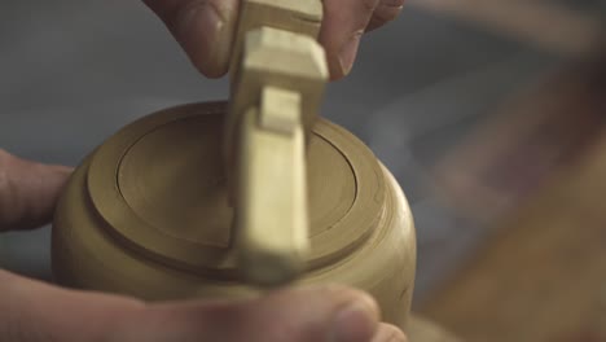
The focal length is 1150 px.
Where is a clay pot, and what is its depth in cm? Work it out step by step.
Location: (189, 216)
Opposite edges: (57, 209), (412, 227)
Span in the image = √((412 - 57)² + (227 - 209)²) = 355 px
Actual span ≈ 9.3 cm
Depth = focal length · actual span / span in the image = 1150 · 9.3 / 355 = 30.1 cm
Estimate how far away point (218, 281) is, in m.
0.285
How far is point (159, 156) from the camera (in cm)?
31.3
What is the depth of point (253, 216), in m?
0.231
